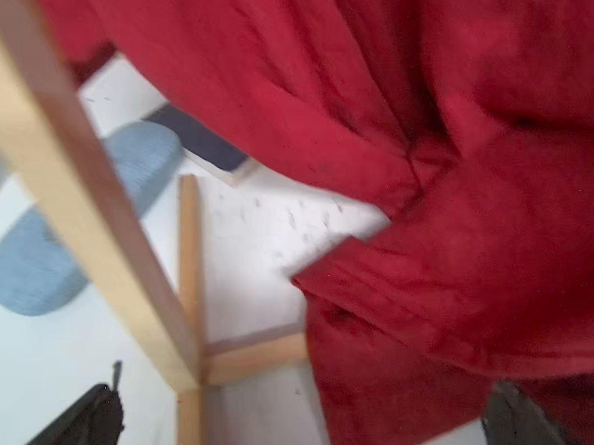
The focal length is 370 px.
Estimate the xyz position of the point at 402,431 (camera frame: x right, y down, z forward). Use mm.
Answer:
(51, 93, 188)

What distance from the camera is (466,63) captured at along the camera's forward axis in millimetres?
165

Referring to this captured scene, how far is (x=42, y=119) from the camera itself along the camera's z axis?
0.254 ft

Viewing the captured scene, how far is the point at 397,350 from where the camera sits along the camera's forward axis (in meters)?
0.197

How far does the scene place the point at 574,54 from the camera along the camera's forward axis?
148mm

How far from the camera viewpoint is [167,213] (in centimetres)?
28.8

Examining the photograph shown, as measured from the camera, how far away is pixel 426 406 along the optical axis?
0.632 ft

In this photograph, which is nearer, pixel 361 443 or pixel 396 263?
pixel 361 443

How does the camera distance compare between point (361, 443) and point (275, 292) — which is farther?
point (275, 292)

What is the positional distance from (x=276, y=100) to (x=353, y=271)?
0.322ft

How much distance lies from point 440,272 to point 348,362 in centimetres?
6.5

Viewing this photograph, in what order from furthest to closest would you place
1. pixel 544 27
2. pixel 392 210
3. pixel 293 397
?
pixel 392 210 → pixel 293 397 → pixel 544 27

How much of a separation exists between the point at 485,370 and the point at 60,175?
0.169 metres

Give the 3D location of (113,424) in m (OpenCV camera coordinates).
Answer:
(-0.045, 0.046, 0.098)

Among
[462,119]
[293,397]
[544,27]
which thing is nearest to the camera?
[544,27]

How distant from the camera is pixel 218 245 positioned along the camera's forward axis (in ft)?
0.891

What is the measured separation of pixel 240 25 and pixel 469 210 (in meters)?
0.147

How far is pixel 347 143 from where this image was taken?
0.210 m

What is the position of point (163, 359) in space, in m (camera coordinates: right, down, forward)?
(-0.056, 0.053, 0.163)

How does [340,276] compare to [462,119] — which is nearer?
[462,119]

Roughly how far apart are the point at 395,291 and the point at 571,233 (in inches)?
3.27

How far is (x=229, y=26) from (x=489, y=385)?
0.687 feet

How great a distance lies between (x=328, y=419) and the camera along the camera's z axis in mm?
192
